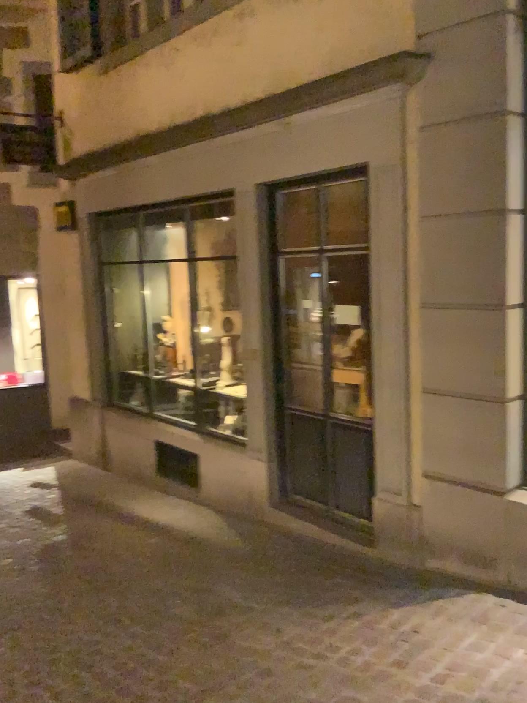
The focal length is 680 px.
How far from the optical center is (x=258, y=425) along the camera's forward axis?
16.3 feet

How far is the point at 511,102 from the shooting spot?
3255 millimetres

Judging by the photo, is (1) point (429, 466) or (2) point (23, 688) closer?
(2) point (23, 688)

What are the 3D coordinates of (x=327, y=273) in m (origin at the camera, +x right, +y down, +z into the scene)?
(0.42, -0.51, 4.41)

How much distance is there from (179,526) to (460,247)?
114 inches

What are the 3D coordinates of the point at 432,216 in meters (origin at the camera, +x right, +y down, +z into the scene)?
(0.92, -0.73, 3.64)

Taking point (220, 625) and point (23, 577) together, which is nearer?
point (220, 625)

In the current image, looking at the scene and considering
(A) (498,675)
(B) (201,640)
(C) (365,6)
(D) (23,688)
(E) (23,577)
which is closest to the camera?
(A) (498,675)

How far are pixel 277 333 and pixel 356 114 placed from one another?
1.62 meters

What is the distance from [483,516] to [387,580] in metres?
0.65

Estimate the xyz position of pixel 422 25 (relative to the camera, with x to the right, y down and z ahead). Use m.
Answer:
(0.85, -1.73, 3.53)

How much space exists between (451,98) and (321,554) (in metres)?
2.79

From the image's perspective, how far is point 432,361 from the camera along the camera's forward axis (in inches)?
148

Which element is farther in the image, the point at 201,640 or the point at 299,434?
the point at 299,434

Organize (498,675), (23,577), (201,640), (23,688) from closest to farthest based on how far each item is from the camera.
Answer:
(498,675) → (23,688) → (201,640) → (23,577)

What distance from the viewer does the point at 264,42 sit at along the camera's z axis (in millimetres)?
4534

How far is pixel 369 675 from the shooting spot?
2.88 m

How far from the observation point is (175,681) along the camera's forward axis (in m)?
3.01

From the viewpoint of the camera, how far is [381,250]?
12.8 feet

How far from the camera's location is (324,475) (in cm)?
465

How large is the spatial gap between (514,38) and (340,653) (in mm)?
3004

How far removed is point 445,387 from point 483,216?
942 millimetres

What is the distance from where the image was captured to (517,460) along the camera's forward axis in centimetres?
352
